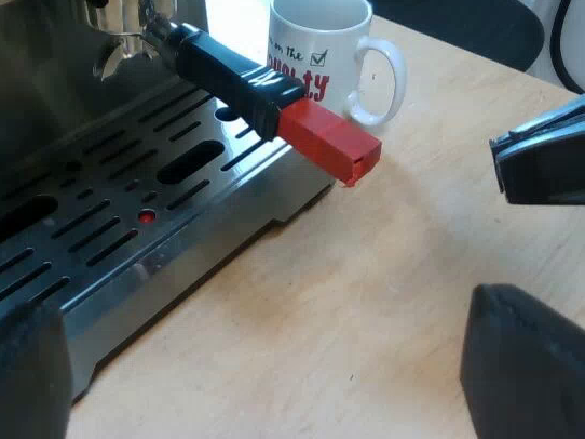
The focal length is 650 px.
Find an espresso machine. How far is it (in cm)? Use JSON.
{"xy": [78, 178], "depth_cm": 41.3}
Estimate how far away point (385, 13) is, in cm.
107.1
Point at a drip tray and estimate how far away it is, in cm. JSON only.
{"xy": [121, 217], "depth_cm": 38.9}
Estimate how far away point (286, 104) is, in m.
0.304
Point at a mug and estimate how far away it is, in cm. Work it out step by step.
Location: (320, 41)
Edge pixels: (270, 10), (404, 86)
Apparent size = sqrt((404 - 270)^2 + (86 - 10)^2) = 154 px
Physical size ≈ 11.9 cm
Depth = focal length * physical size / apparent size = 650 * 11.9 / 154 = 50.2 cm
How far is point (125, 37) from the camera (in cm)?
36.2
